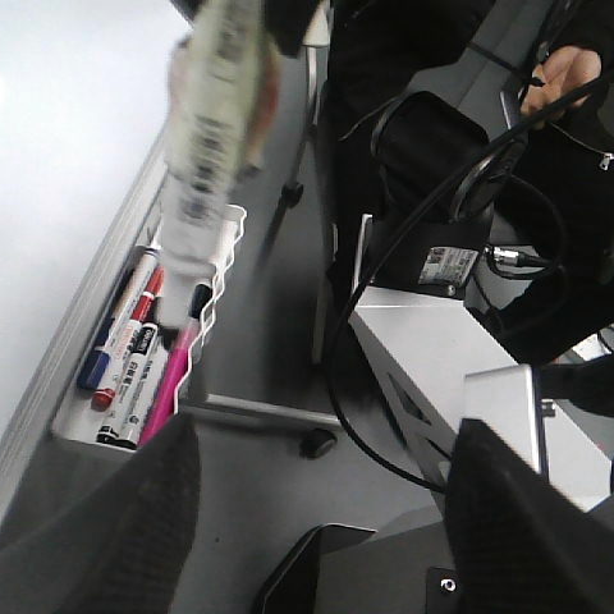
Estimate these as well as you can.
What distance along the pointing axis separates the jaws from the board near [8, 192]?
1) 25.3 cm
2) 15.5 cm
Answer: 1
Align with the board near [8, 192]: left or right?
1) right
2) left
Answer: 2
